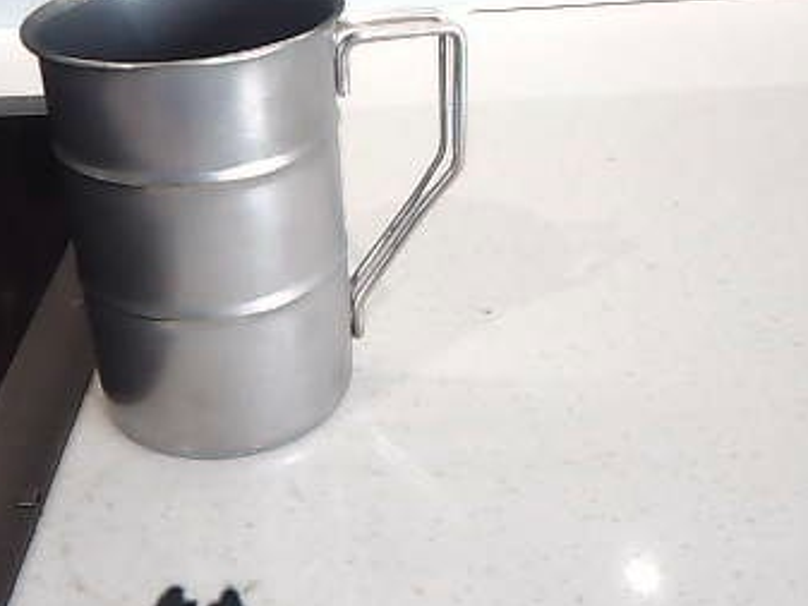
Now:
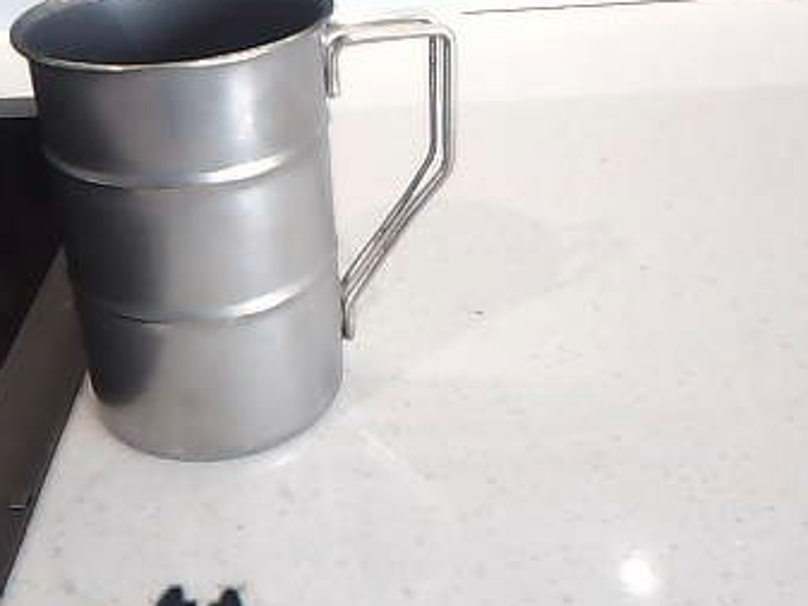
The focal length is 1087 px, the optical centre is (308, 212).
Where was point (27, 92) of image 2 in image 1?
[37, 90]
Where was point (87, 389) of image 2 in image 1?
[96, 387]
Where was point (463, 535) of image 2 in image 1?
[474, 534]
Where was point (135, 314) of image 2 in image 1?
[144, 313]
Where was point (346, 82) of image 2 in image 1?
[355, 80]
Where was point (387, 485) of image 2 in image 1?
[397, 483]
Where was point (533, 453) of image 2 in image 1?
[543, 452]
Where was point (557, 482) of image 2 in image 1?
[568, 481]
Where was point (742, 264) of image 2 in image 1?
[751, 263]
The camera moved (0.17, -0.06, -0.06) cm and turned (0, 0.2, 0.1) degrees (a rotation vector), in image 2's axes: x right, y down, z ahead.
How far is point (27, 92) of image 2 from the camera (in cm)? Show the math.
Same point in image 1: (37, 90)
Lens distortion: small
Without the rotation = (37, 90) rotated by (0, -0.2, -0.1) degrees = (33, 90)
Disparity in x = 33 − 27 = 6 px, too small to triangulate
Estimated depth ≈ 51.4 cm
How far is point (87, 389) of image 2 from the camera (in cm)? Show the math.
Same point in image 1: (96, 387)
Lens distortion: small
Without the rotation = (96, 387) rotated by (0, -0.2, -0.1) degrees = (92, 387)
Disparity in x = 92 − 87 = 5 px, too small to triangulate
Estimated depth ≈ 30.2 cm
